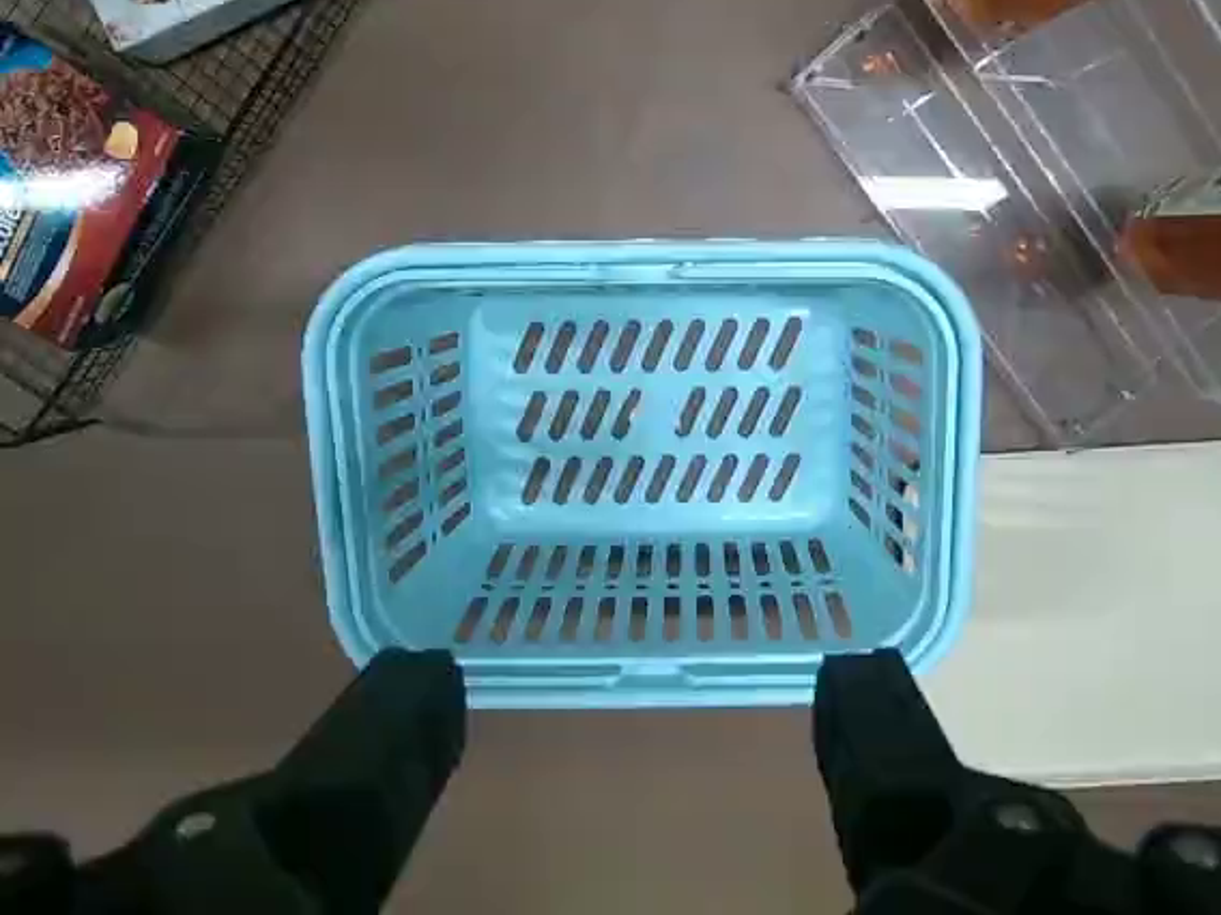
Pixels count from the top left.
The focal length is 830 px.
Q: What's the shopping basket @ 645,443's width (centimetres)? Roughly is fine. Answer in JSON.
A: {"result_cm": 32}
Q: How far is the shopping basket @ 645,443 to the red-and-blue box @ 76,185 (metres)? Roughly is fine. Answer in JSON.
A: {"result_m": 0.38}
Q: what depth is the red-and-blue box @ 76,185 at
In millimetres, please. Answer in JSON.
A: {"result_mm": 488}
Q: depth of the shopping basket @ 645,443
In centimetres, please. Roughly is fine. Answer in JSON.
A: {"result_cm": 58}
